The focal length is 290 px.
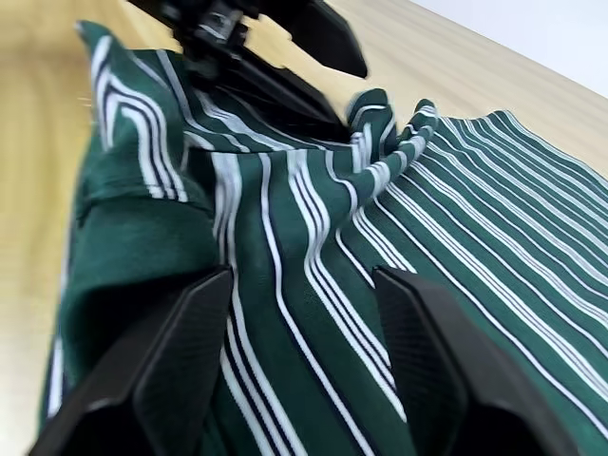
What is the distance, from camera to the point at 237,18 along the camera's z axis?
0.170 meters

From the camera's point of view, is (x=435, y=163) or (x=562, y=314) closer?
(x=562, y=314)

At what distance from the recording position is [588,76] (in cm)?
50.5

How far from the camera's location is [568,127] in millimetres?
355

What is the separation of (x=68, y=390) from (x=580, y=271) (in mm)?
277

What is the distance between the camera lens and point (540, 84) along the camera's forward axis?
46.0 centimetres

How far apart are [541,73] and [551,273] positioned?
0.534 m

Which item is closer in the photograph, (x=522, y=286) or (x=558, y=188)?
(x=522, y=286)

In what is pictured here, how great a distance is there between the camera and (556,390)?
13.4 centimetres

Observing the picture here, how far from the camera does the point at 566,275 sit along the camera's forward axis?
179mm

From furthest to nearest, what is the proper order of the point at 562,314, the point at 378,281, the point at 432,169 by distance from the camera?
the point at 432,169 > the point at 562,314 > the point at 378,281

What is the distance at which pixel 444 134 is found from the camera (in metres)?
0.263

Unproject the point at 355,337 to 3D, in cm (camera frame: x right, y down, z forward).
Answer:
(2.4, 4.2, 12.9)

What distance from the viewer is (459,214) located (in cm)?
19.6

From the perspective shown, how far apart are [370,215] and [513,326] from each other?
0.096 metres

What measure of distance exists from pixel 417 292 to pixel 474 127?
291 mm

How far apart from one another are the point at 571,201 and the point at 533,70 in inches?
17.25

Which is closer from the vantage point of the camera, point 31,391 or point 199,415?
point 199,415

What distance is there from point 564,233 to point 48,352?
1.006ft

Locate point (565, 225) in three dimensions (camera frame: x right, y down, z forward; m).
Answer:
(0.194, -0.014, 0.211)

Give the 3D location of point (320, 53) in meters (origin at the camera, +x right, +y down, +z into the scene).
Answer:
(0.012, -0.124, 0.188)

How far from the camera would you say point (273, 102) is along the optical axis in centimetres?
19.1

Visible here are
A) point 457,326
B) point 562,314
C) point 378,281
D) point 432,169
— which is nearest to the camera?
point 457,326
